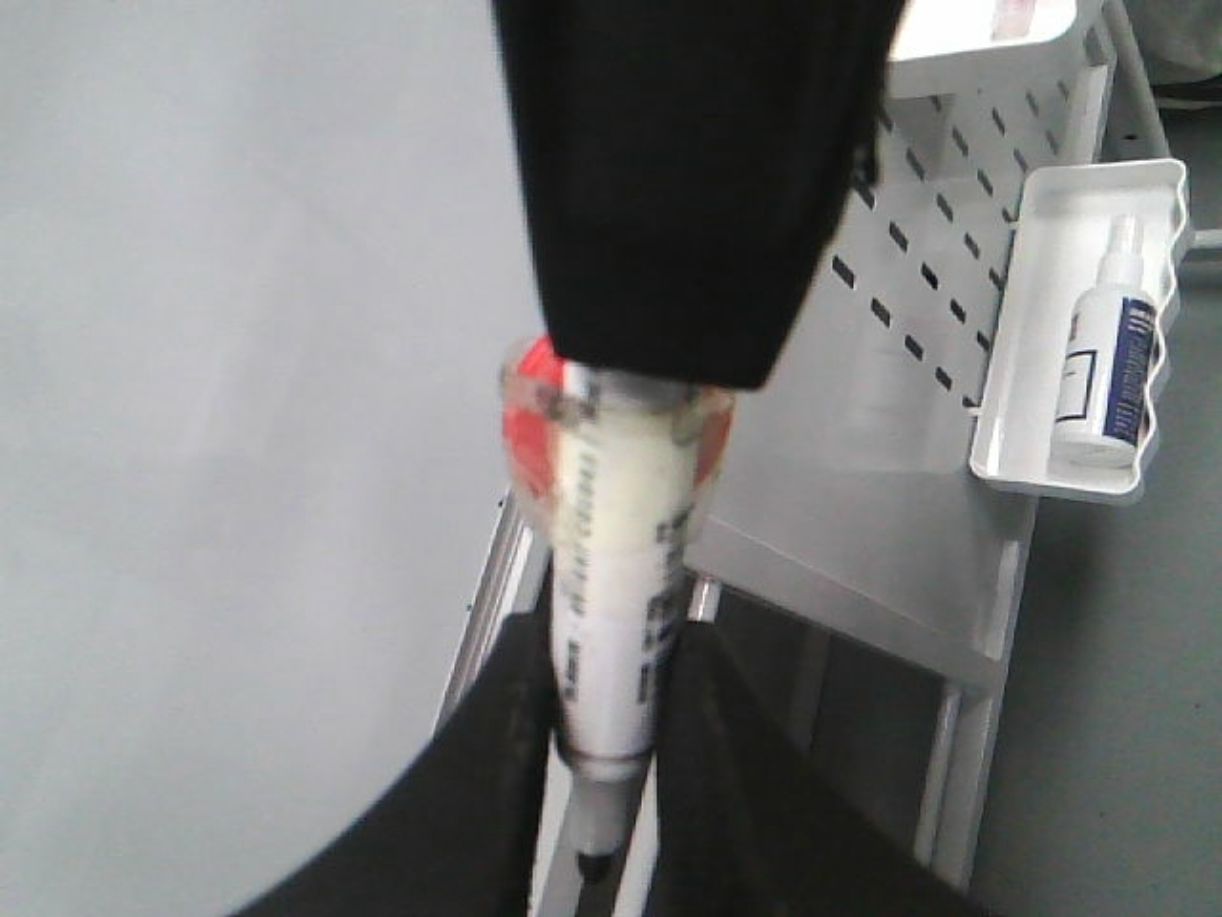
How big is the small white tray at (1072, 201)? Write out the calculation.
Actual size ≈ 19.3 cm
Opposite edges: (1056, 495), (1108, 165)
Size in pixels = √((1108 − 1056)² + (495 − 165)²) = 334 px
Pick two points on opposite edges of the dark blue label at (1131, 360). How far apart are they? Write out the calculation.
Actual size ≈ 7.5 cm
Opposite edges: (1120, 438), (1141, 300)
Size in pixels = √((1141 − 1120)² + (438 − 300)²) = 140 px
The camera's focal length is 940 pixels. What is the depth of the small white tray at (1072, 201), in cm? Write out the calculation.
Distance from the camera = focal length × actual size ÷ size in pixels = 940 × 19.3 ÷ 334 = 54.3 cm
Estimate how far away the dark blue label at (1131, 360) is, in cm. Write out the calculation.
Distance from the camera = focal length × actual size ÷ size in pixels = 940 × 7.5 ÷ 140 = 50.4 cm
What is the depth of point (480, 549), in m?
0.252
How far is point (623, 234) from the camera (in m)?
0.079
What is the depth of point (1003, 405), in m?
0.529
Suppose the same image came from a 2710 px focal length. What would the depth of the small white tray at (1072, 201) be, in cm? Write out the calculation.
Distance from the camera = focal length × actual size ÷ size in pixels = 2710 × 19.3 ÷ 334 = 156.6 cm
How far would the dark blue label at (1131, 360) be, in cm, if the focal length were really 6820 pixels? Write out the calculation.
Distance from the camera = focal length × actual size ÷ size in pixels = 6820 × 7.5 ÷ 140 = 365.4 cm
